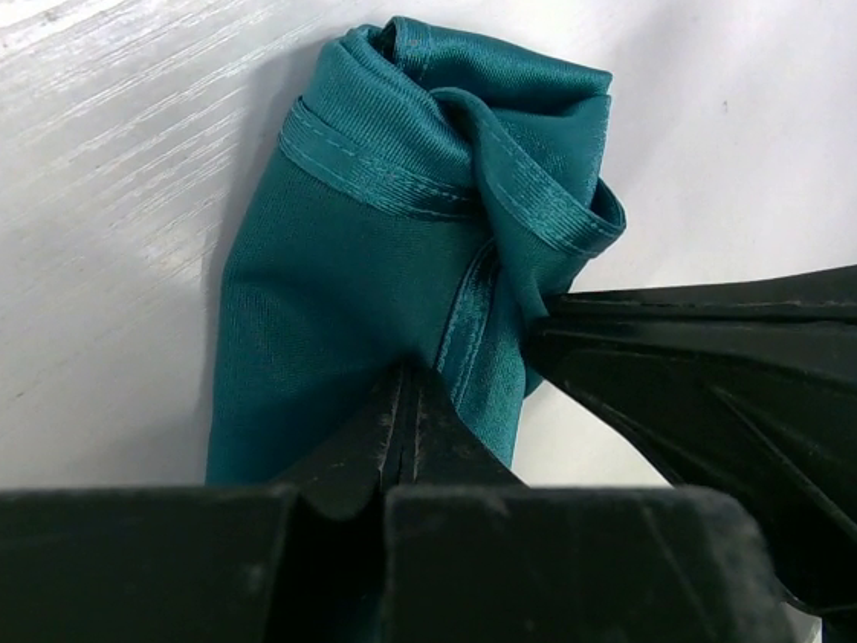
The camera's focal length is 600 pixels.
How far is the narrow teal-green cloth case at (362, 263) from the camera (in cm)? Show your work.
True size ≈ 6.0 cm
Endpoints: (242, 227), (537, 316)
Size in pixels = √((537 - 242)² + (316 - 227)²) = 308 px
Depth = focal length × true size / size in pixels = 600 × 6.0 / 308 = 11.7 cm
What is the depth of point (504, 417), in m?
0.139
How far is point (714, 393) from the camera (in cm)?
10.6
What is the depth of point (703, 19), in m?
0.211
